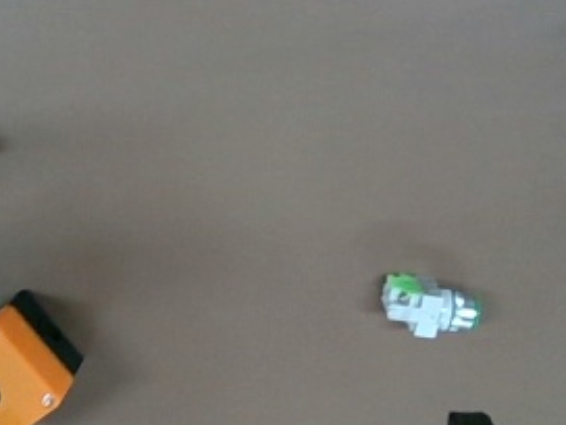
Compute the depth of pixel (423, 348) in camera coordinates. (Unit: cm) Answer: 59.7
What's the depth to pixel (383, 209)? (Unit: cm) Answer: 56.6
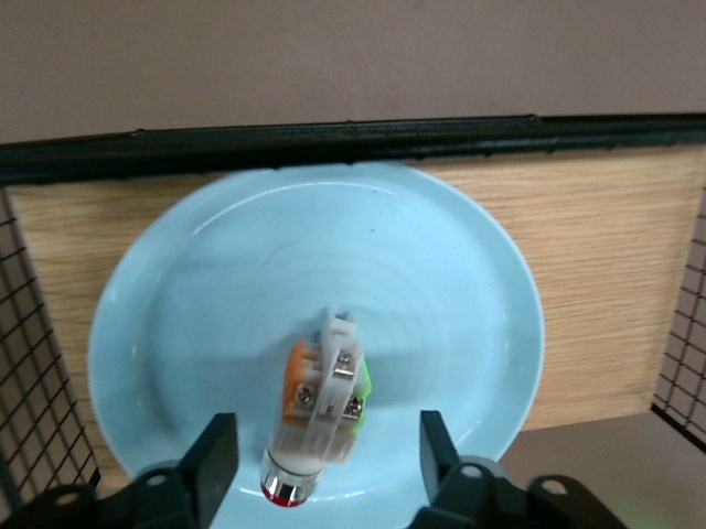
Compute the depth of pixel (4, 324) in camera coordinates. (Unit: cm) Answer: 33.1
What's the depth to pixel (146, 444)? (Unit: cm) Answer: 18.0
